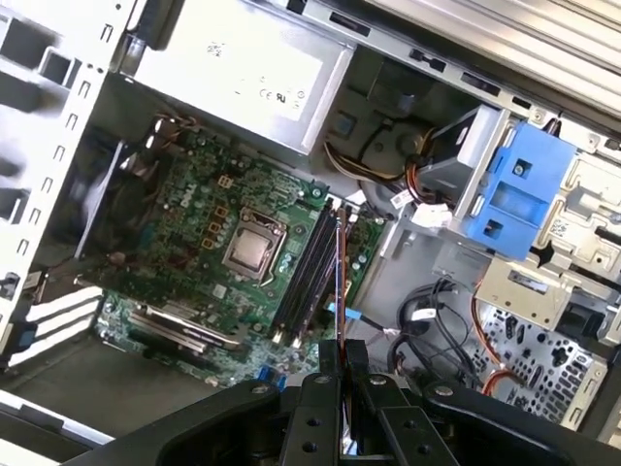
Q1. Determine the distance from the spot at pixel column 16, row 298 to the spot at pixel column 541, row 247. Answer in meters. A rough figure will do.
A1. 0.36 m

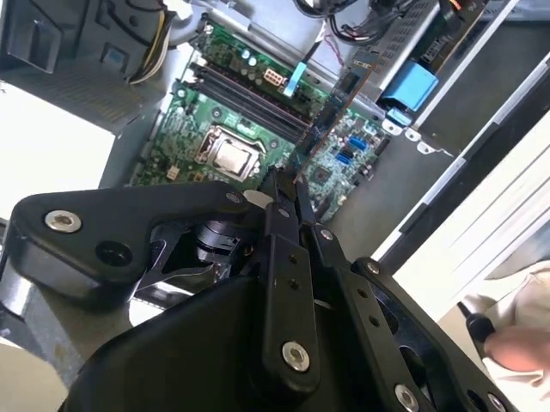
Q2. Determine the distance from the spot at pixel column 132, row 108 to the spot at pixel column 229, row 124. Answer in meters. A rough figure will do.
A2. 0.12 m

